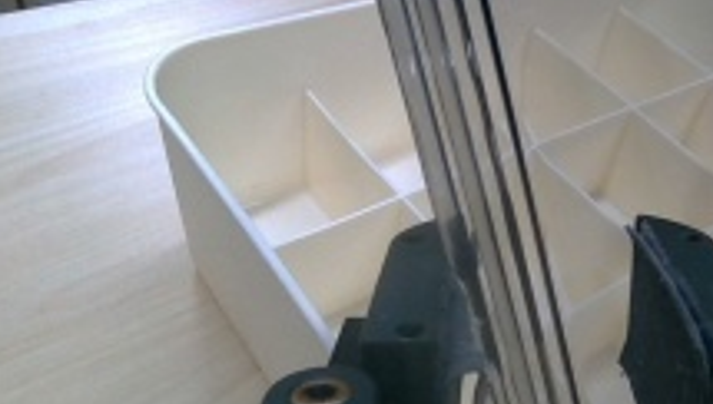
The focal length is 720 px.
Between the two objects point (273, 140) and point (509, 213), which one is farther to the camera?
point (273, 140)

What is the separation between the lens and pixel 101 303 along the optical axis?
0.257 meters

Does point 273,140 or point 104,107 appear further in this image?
point 104,107

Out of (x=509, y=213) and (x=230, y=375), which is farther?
(x=230, y=375)

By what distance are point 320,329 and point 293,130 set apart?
0.417ft

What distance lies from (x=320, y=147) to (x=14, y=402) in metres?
0.126

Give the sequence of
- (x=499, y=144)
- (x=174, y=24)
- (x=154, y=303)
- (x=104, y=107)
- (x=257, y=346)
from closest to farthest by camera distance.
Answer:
1. (x=499, y=144)
2. (x=257, y=346)
3. (x=154, y=303)
4. (x=104, y=107)
5. (x=174, y=24)

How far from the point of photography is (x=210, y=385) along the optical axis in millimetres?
238

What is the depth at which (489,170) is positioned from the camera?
81 mm

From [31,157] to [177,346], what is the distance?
0.108m

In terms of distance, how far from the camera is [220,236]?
0.213 meters

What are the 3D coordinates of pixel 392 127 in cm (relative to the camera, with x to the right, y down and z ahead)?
(1.6, -3.1, 30.4)

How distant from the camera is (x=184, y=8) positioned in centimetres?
38.8

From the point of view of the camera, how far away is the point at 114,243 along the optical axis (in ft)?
0.905

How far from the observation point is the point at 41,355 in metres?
0.242

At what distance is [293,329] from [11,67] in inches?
8.78

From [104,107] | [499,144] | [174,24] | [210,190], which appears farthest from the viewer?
[174,24]

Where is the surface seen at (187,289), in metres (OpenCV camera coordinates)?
(-0.058, 0.031, 0.264)

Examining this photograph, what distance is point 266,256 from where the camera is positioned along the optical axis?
0.177 metres

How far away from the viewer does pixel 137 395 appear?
0.767ft

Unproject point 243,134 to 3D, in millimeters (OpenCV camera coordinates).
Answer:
(-39, -24, 267)

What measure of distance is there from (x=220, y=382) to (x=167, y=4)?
0.222 meters

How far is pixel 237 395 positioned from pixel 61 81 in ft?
0.576
